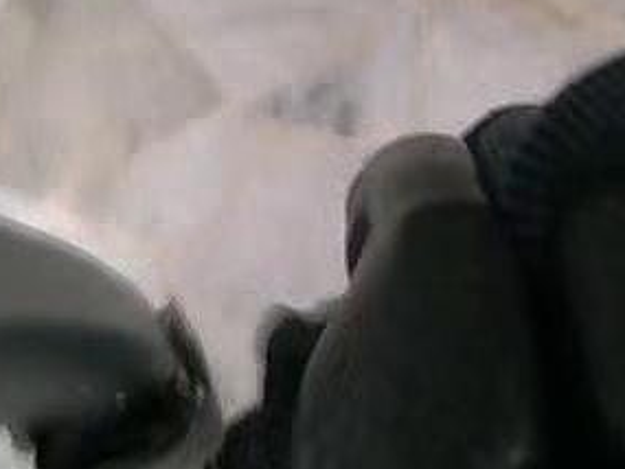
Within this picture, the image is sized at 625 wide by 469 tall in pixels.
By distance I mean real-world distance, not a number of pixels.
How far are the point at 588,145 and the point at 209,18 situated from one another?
37.59 inches

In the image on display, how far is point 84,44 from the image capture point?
3.220ft

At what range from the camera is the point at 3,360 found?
13.49 inches

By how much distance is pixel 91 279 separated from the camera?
0.40 m

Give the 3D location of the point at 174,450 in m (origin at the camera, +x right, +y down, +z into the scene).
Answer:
(-0.072, 0.113, 0.484)

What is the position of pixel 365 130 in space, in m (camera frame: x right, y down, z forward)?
(0.054, -0.108, 0.899)

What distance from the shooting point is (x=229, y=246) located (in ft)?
2.87

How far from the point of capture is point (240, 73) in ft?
3.11

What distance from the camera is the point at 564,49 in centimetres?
89.9

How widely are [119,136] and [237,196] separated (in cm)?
14.6

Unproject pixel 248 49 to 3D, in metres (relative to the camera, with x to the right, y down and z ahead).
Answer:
(-0.070, -0.203, 0.956)

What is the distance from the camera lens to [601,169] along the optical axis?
68 millimetres

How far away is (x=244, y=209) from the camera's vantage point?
34.93 inches

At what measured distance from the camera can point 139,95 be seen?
948 millimetres
